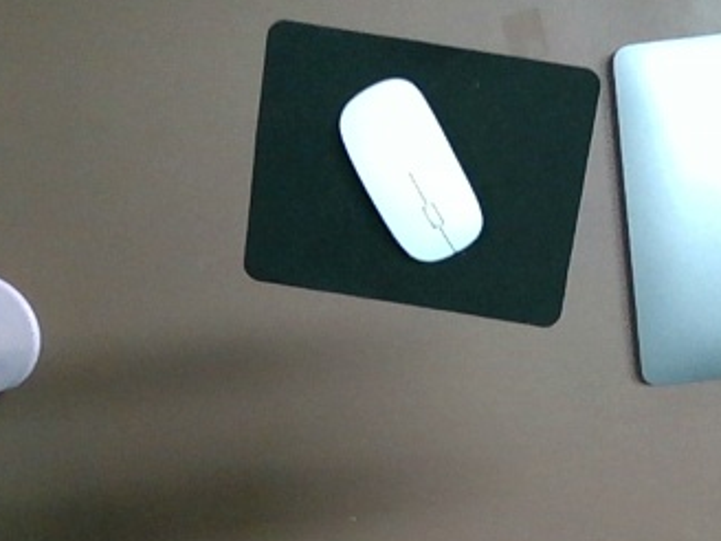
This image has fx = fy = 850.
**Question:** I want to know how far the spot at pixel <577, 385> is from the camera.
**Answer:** about 53.9 centimetres

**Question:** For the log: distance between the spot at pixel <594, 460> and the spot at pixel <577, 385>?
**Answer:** about 5.3 centimetres

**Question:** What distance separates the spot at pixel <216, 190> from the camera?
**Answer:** about 57.2 centimetres

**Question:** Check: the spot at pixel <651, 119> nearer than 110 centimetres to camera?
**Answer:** yes

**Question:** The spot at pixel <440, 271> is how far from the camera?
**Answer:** about 54.9 centimetres

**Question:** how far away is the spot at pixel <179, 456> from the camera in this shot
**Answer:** about 59.8 centimetres

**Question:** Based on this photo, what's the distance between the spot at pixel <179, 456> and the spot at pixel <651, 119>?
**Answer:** about 38.1 centimetres

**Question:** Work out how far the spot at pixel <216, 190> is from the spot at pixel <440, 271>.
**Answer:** about 15.2 centimetres

